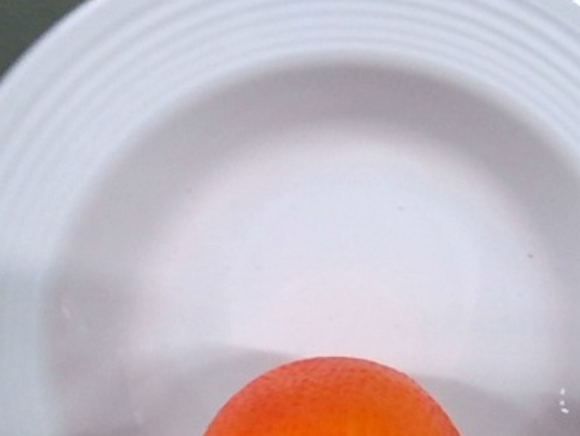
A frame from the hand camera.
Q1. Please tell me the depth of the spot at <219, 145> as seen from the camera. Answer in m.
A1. Estimated at 0.19 metres.

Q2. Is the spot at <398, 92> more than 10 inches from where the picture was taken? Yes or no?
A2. No.

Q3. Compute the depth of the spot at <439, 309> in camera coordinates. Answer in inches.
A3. About 8 inches from the camera.

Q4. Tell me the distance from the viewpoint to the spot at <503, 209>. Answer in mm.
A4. 184 millimetres from the camera.

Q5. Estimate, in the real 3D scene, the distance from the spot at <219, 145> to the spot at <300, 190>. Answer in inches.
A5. It comes to 1 inch.

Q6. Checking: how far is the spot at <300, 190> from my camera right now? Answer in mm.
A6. Estimated at 192 millimetres.

